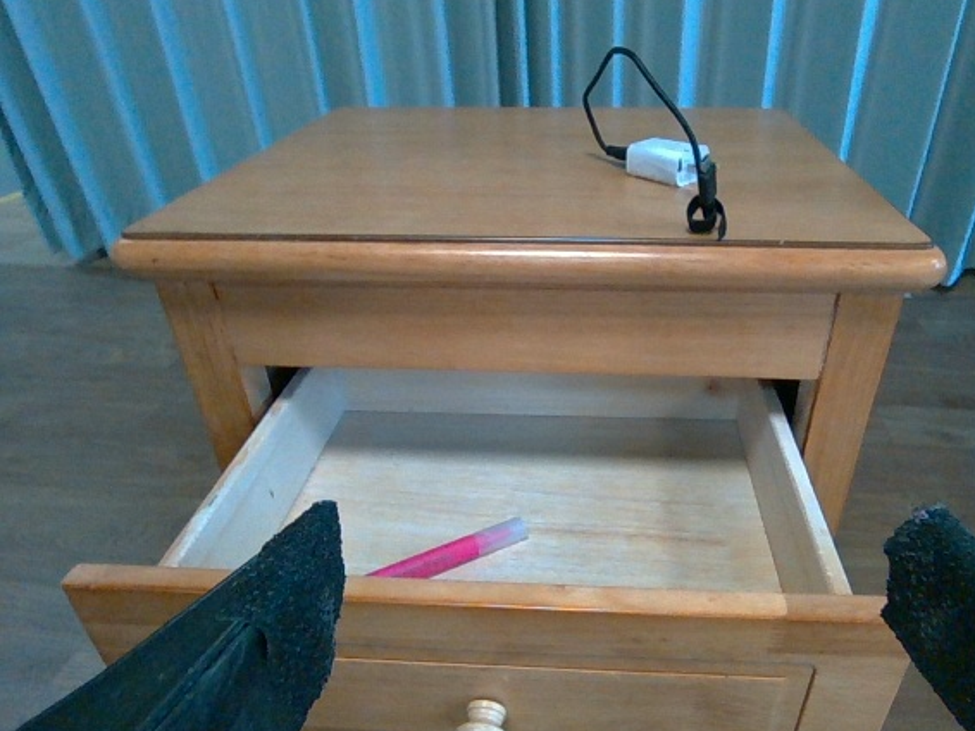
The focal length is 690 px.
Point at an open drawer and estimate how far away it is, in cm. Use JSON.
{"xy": [433, 611], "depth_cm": 28.9}
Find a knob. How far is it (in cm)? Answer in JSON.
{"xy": [484, 730], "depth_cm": 30.7}
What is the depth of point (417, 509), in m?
0.480
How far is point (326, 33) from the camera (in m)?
1.273
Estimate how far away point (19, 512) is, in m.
0.921
